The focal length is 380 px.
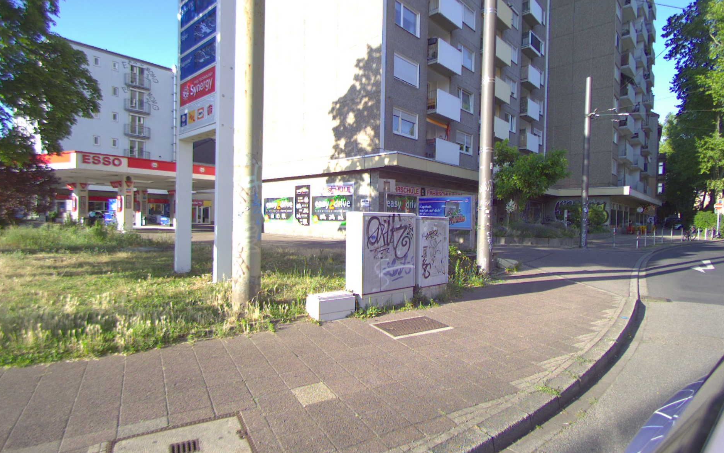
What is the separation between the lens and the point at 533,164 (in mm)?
20428

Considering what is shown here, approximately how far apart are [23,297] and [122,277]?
66.8 inches

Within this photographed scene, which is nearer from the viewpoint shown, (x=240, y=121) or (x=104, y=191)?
(x=240, y=121)

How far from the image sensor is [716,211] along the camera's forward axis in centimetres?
3926

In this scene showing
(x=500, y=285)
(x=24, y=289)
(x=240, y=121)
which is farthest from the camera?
(x=500, y=285)

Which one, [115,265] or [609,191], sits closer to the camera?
[115,265]

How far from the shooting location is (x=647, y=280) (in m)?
10.2

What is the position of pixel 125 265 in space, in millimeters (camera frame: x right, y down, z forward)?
(-5089, 803, 8223)

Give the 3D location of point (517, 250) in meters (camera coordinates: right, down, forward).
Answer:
(6.25, 0.92, 15.43)

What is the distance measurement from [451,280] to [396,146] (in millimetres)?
13886

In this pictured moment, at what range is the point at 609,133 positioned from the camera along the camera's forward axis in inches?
1331

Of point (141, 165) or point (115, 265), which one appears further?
point (141, 165)

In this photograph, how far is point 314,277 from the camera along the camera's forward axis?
6.90 meters

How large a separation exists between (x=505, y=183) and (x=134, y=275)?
798 inches

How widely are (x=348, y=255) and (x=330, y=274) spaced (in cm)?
186

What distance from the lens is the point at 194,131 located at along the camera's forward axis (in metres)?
7.19

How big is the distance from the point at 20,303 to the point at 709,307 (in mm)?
10732

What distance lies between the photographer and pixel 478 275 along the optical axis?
843 cm

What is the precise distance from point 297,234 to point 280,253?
13538 millimetres

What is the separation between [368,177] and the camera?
19.7 meters

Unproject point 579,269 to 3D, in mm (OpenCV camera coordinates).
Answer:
(6096, 1159, 10786)

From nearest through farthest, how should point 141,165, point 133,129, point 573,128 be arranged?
1. point 141,165
2. point 573,128
3. point 133,129

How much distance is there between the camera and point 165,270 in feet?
25.2
